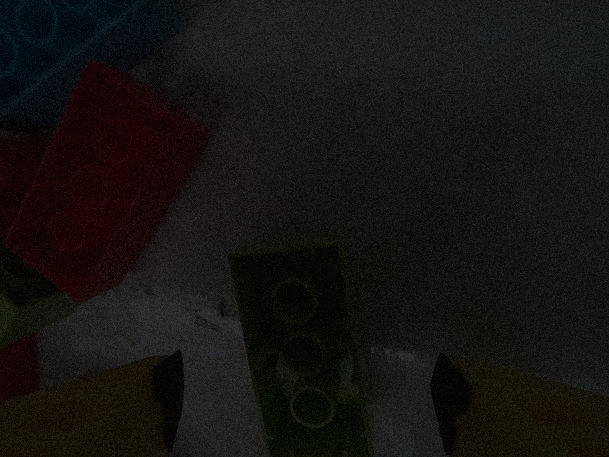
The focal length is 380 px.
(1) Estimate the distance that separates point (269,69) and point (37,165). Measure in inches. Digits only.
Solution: 3.1
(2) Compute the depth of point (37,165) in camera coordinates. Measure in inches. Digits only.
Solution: 4.6
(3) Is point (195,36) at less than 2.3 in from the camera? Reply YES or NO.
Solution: NO.
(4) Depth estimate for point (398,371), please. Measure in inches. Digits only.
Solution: 4.8
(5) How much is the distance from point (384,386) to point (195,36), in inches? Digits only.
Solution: 5.1
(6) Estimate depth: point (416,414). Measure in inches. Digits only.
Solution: 4.9
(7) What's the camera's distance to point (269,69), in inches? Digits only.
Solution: 4.5
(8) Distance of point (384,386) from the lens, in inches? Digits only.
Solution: 4.9
